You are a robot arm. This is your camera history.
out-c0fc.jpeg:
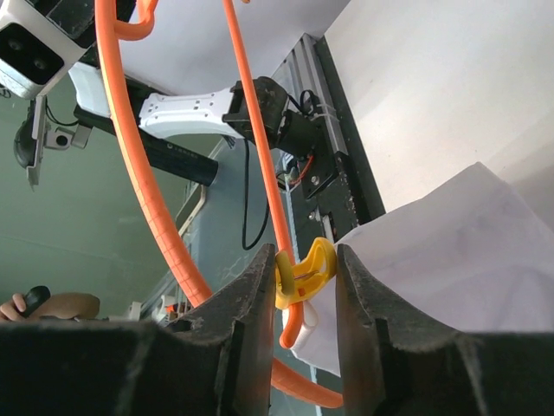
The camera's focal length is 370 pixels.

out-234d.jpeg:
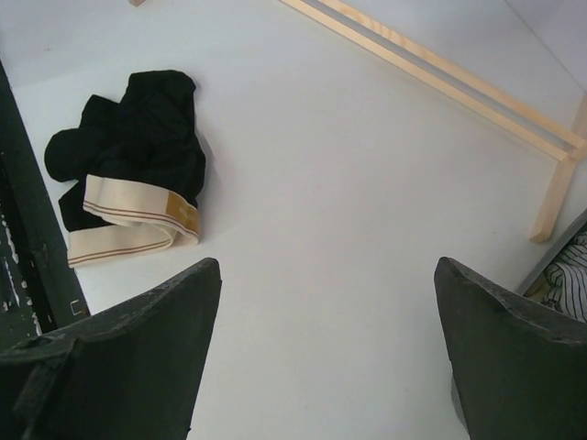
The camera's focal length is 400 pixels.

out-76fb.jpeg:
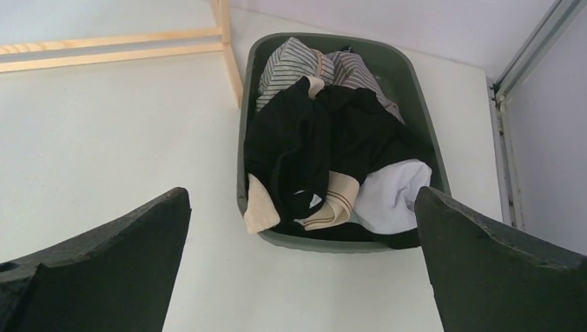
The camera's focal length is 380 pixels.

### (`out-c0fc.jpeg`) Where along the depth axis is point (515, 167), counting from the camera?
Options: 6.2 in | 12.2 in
12.2 in

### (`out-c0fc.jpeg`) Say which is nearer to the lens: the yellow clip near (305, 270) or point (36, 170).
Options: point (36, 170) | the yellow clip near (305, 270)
the yellow clip near (305, 270)

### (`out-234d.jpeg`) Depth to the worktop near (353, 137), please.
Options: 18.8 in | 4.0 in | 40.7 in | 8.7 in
18.8 in

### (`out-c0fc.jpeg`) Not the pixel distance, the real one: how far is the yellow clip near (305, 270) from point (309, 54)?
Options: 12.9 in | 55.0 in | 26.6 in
26.6 in

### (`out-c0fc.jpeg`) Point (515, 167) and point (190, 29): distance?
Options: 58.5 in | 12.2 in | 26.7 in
26.7 in

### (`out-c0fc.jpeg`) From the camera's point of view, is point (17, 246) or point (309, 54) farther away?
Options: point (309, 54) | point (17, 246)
point (17, 246)

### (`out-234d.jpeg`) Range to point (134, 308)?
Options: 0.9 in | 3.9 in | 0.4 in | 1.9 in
3.9 in

